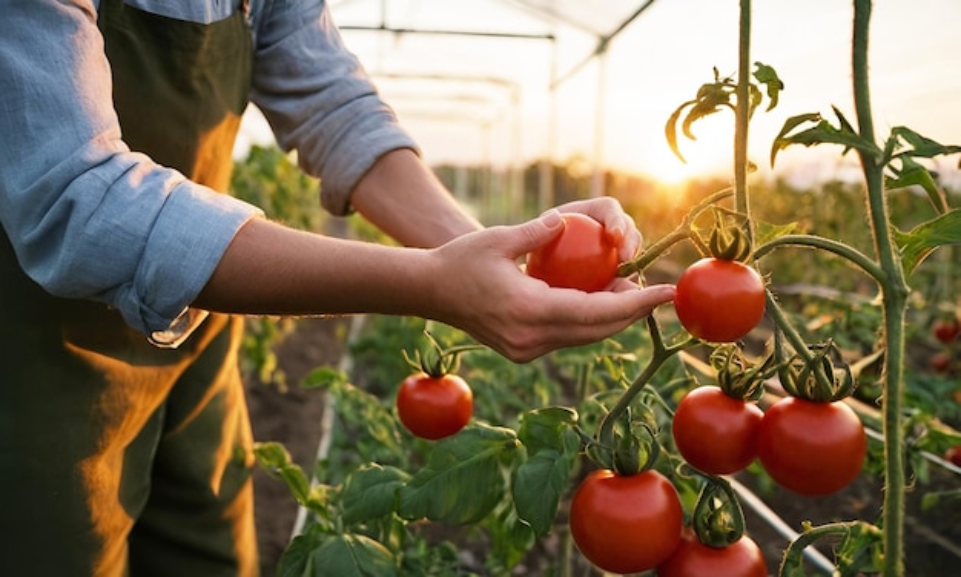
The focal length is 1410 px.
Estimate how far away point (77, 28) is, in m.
1.086
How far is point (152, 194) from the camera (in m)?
1.060
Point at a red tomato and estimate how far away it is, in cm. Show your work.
Pixel: (811, 445)
Opposite edges: (759, 433), (863, 456)
Apparent size = √((863 − 759)² + (456 − 433)²) = 107 px
Physical size ≈ 7.5 cm
Distance = focal length × physical size / apparent size = 1410 × 7.5 / 107 = 98.8 cm
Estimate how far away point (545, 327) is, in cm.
103.2
